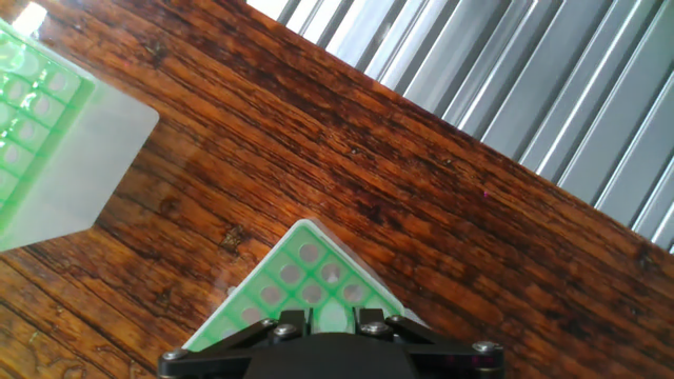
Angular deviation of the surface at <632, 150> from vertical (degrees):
89 deg
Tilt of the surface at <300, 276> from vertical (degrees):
87 deg
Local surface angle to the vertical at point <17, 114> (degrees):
80 deg
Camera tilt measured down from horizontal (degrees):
89 deg
